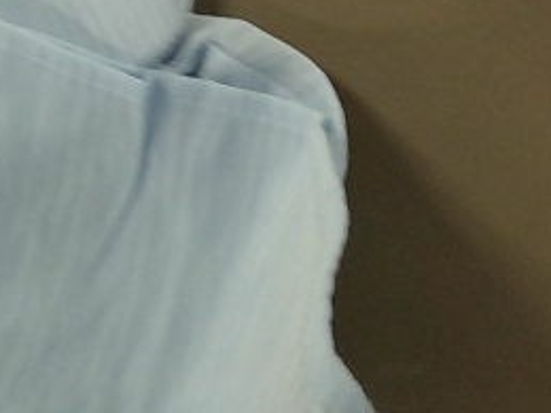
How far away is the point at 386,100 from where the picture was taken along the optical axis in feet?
0.847

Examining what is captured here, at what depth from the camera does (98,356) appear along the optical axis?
249 mm

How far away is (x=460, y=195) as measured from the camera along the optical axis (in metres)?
0.258

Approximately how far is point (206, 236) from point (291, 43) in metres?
0.059

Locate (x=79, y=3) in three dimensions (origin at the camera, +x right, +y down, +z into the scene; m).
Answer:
(-0.052, -0.053, 0.251)

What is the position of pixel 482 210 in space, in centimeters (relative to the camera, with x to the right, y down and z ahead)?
(5.2, 0.1, 25.7)

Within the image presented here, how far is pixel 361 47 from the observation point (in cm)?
25.8

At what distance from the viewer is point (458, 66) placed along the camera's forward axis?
25.4cm

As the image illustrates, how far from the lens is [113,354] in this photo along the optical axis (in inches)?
9.75

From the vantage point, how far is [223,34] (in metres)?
0.251

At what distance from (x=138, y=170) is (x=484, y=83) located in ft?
0.297

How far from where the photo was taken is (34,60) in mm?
247

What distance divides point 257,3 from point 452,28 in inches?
2.04

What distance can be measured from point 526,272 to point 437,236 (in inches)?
0.92

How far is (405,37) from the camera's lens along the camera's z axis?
25.6cm

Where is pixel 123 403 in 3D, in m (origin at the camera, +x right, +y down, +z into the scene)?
(-0.038, 0.048, 0.246)

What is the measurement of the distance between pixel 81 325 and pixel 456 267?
0.319 feet
